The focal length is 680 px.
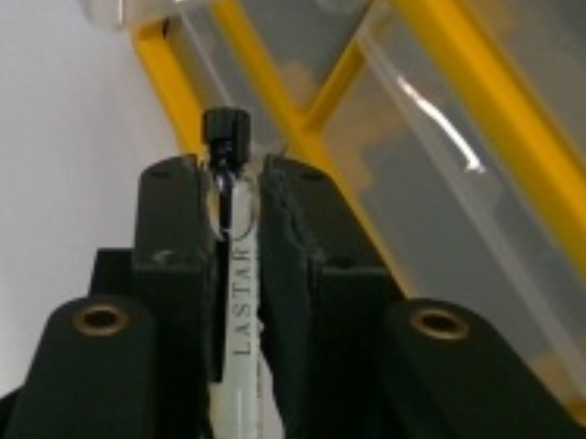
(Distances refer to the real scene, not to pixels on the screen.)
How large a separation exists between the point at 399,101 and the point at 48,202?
22.3 cm

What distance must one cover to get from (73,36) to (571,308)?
0.32m

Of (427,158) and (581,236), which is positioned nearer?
(581,236)

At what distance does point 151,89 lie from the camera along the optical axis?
394 mm

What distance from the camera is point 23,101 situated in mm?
368

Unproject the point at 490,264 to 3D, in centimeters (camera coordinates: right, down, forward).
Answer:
(5.5, 1.3, 21.3)

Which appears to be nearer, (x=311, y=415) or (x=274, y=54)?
(x=311, y=415)

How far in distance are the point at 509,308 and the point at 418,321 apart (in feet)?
0.49

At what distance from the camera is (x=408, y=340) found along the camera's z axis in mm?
70

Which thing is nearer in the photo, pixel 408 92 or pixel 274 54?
pixel 408 92

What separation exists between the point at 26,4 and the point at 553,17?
33.1cm

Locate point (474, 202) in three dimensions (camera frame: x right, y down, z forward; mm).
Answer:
(48, -5, 199)

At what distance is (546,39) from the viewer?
16.1 centimetres

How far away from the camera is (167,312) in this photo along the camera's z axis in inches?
2.92

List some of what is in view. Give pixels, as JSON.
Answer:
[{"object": "small clear vial", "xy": [236, 302]}]

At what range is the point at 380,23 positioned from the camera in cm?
19.6

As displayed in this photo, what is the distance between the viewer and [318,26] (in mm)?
231

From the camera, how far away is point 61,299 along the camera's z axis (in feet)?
1.10
